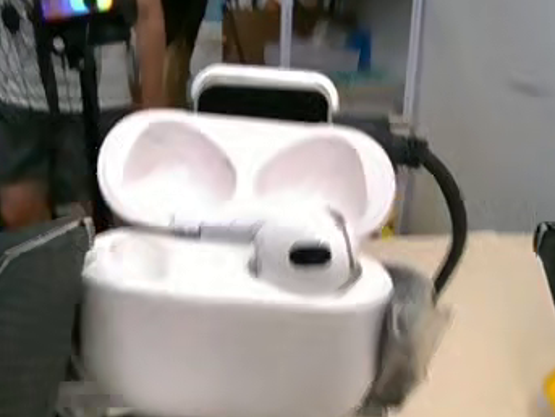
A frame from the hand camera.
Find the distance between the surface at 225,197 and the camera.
roughly 118 mm

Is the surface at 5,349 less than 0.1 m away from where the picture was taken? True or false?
true

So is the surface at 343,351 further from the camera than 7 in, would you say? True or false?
false

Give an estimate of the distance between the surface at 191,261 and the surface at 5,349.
roughly 41 mm

